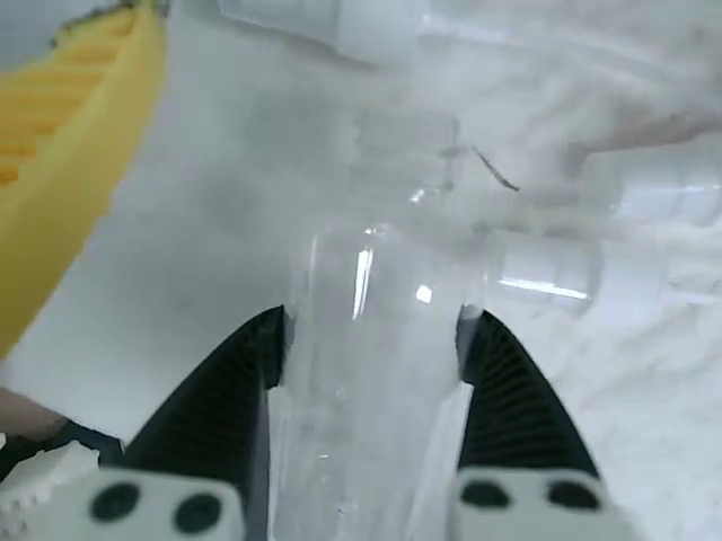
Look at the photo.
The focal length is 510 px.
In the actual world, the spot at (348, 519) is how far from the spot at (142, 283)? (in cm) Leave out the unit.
10.4
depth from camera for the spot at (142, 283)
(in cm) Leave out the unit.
15.3
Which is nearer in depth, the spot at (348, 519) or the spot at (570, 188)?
spot at (570, 188)
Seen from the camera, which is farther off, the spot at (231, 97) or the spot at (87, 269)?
spot at (87, 269)
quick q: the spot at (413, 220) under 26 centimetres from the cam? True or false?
true
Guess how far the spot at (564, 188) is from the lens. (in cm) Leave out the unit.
13.7
